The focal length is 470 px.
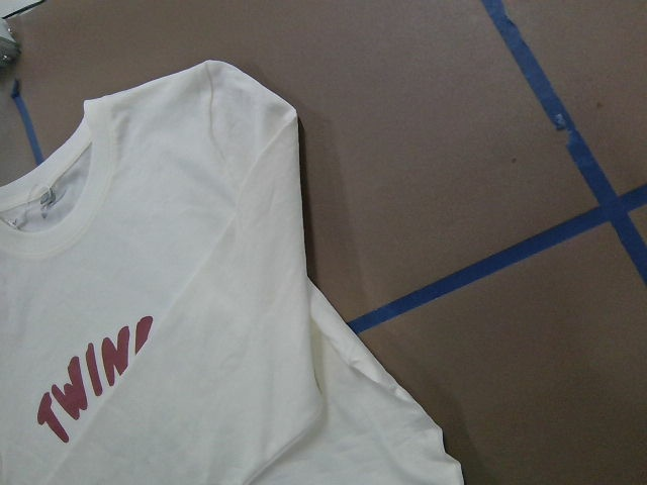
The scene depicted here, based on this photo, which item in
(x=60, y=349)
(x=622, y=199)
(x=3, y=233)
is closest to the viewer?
(x=622, y=199)

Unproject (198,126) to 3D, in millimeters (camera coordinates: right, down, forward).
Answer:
(-101, -92, 376)

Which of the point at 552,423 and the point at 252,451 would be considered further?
the point at 252,451

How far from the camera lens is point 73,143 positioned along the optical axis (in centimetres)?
42.8

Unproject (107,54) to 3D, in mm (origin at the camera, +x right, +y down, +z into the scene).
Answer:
(-194, -167, 417)

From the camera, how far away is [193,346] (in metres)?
0.37

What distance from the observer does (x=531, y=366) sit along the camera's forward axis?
28.2cm

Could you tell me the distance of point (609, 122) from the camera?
270mm

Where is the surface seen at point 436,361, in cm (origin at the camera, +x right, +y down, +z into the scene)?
(7.2, 7.8, 30.3)

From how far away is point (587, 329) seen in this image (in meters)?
0.27

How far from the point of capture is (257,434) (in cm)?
34.3

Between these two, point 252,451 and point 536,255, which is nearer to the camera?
point 536,255

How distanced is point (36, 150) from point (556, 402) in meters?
0.48

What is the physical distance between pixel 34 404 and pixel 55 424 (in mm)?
32

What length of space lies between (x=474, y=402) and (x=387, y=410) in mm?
56

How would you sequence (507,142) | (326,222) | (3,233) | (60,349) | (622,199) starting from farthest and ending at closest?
(3,233)
(60,349)
(326,222)
(507,142)
(622,199)

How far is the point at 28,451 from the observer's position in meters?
0.44

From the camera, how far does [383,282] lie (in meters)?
0.32

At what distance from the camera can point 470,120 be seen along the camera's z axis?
0.30 metres

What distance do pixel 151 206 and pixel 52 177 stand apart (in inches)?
4.83

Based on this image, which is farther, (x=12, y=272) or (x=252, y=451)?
(x=12, y=272)

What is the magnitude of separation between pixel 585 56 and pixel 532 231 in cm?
10.8

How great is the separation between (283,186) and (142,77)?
0.18 m
